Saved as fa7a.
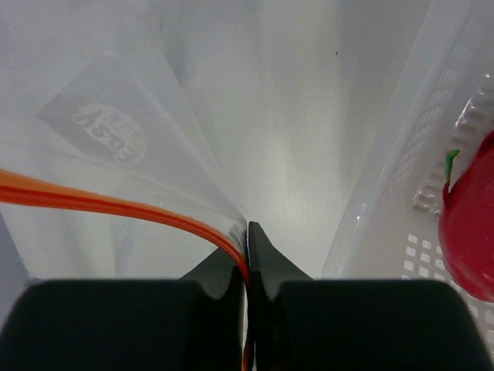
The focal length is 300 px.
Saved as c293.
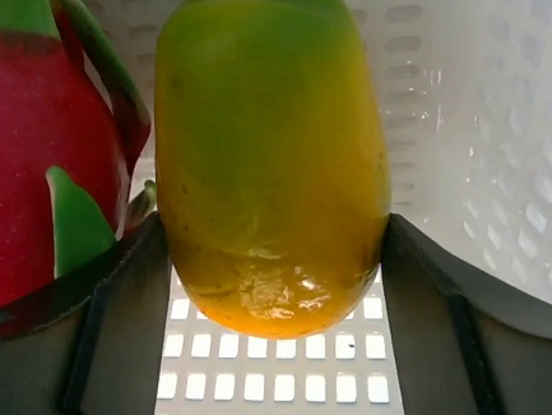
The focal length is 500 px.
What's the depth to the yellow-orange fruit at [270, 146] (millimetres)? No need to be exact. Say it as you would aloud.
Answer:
One hundred nine millimetres.
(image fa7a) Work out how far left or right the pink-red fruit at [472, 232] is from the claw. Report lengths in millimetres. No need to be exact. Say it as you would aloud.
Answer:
Right: one hundred nineteen millimetres.
